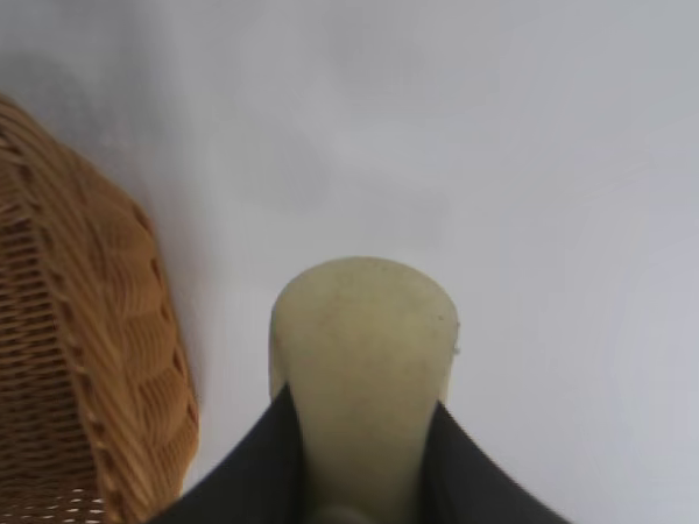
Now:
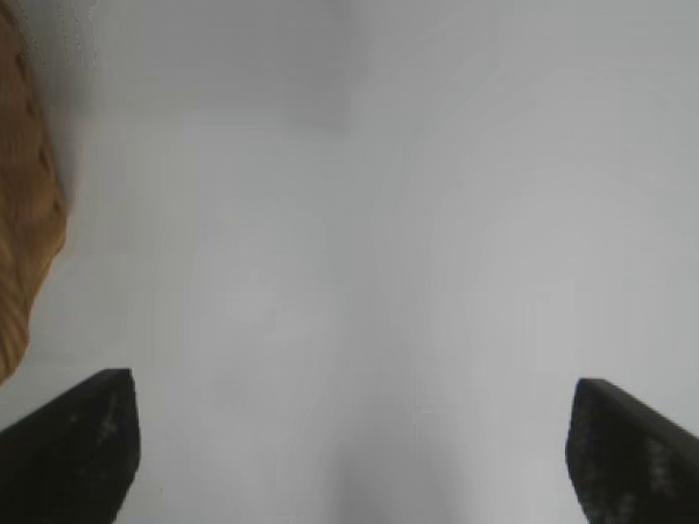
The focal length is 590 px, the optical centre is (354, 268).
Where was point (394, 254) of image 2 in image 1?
[555, 451]
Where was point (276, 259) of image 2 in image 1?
hidden
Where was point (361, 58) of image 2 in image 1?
[488, 239]
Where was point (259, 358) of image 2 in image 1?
out of view
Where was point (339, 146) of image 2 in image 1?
[474, 332]
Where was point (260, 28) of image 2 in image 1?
[377, 223]
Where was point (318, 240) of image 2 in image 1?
hidden
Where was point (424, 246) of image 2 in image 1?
[591, 439]
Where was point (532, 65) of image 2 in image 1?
[691, 223]
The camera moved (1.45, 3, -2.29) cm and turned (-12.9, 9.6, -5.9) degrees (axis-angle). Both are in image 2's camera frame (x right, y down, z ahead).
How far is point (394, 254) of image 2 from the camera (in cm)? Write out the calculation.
Match in image 1: (555, 451)
Lens distortion: small
Without the rotation = (555, 451) rotated by (12.9, -9.6, 5.9) degrees = (432, 321)
Disparity in y = 321 - 254 = 67 px
Pixels from centre = 321 - 268 = 53 px
Depth = (focal length × move down - pixels from centre × move ahead) / disparity = (590 × 3 - 53 × (-2.29)) / 67 = (1770 - (-121.37)) / 67 = 1891.37 / 67 = 28.2 cm
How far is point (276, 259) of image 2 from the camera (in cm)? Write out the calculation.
Match in image 1: hidden, so can't triangulate
Depth by eye ≈ 29.7 cm
